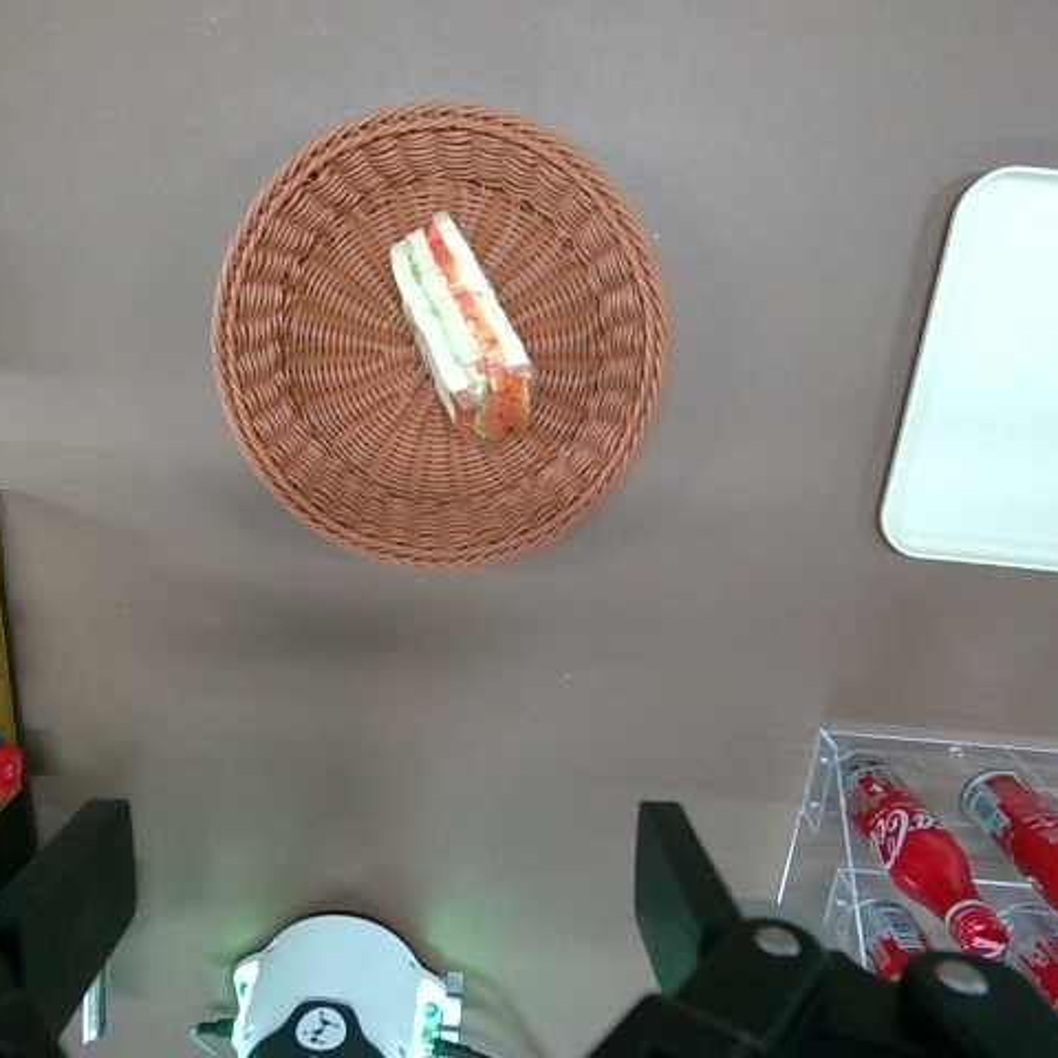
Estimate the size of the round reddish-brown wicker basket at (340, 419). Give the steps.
Physical size ≈ 29.0 cm
Opposite edges: (407, 563), (472, 107)
Size in the image = √((472 - 407)² + (563 - 107)²) = 461 px
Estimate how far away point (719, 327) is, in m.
0.591
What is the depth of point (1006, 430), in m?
0.599
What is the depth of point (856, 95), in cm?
54.6
